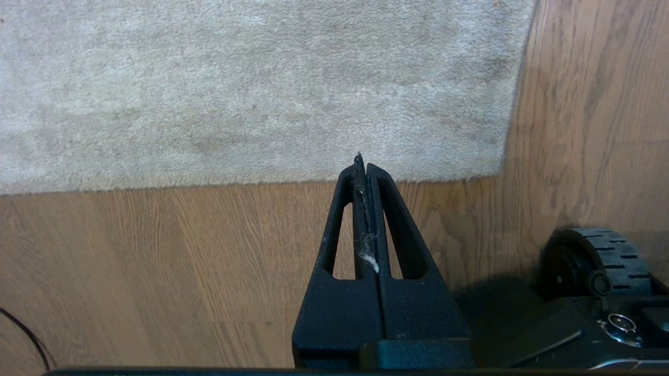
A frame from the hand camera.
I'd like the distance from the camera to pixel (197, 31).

Around 0.410 meters

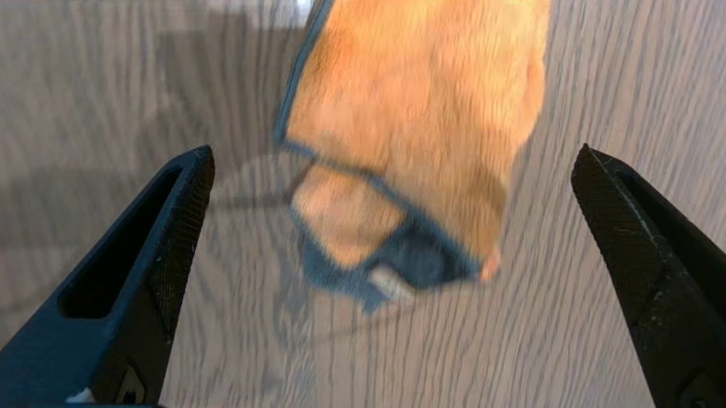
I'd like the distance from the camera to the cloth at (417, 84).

Around 0.201 meters

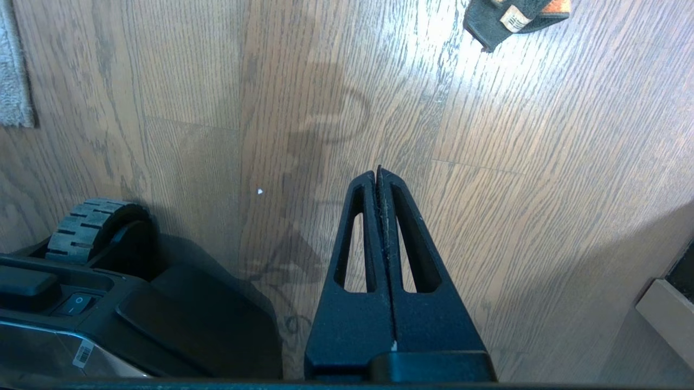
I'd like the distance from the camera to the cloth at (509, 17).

Around 0.350 meters

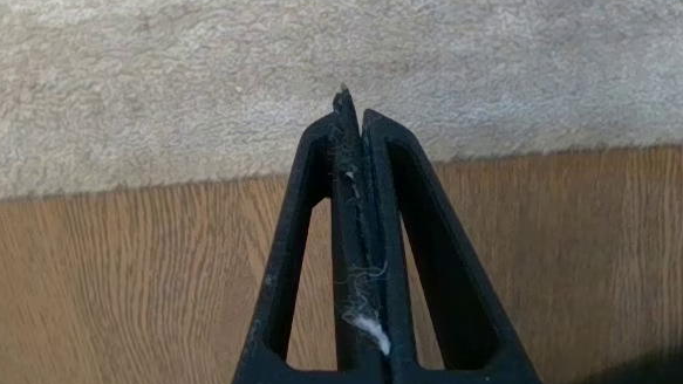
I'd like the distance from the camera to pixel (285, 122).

Around 0.482 meters

